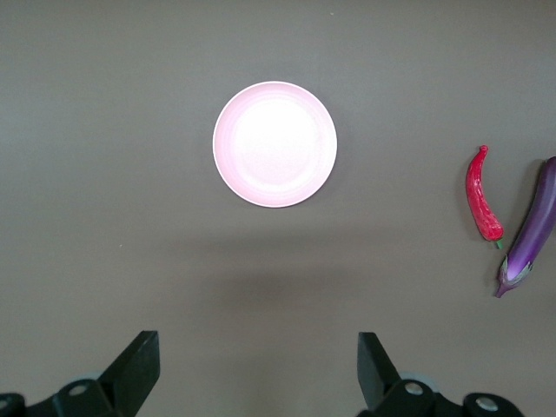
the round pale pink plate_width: 7.8 inches
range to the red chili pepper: 22.1 inches
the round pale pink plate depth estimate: 21.6 inches
